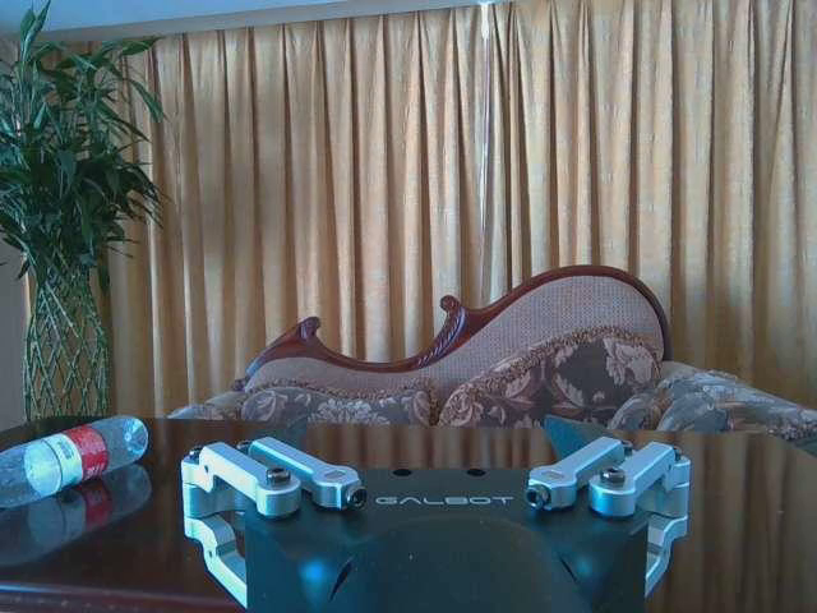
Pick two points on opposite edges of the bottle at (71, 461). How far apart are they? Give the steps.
Physical size ≈ 6.1 cm
Opposite edges: (62, 432), (78, 483)
Apparent size = √((78 - 62)² + (483 - 432)²) = 53 px
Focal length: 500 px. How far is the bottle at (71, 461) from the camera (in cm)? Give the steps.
Depth = focal length × physical size / apparent size = 500 × 6.1 / 53 = 57.5 cm
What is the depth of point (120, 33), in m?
2.51
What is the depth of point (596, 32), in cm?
236.6
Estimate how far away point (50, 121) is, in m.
1.87
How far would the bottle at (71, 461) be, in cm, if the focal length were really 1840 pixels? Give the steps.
Depth = focal length × physical size / apparent size = 1840 × 6.1 / 53 = 211.8 cm
